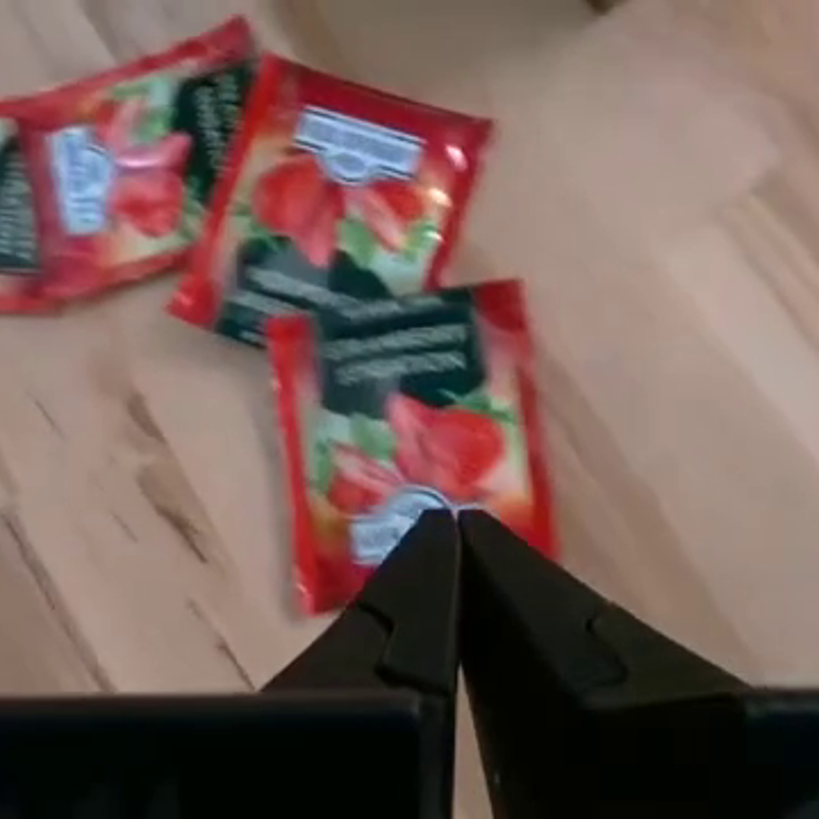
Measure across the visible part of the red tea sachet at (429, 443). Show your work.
Real size ≈ 6.5 cm
Edges: (285, 462), (540, 430)
Apparent size = √((540 - 285)² + (462 - 430)²) = 257 px
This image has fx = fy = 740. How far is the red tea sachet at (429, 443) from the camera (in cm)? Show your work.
Depth = focal length × real size / apparent size = 740 × 6.5 / 257 = 18.7 cm
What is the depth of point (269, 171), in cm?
19.5
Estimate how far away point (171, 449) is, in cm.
19.9
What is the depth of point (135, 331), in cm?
20.6
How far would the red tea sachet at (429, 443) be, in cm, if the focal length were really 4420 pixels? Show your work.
Depth = focal length × real size / apparent size = 4420 × 6.5 / 257 = 111.8 cm
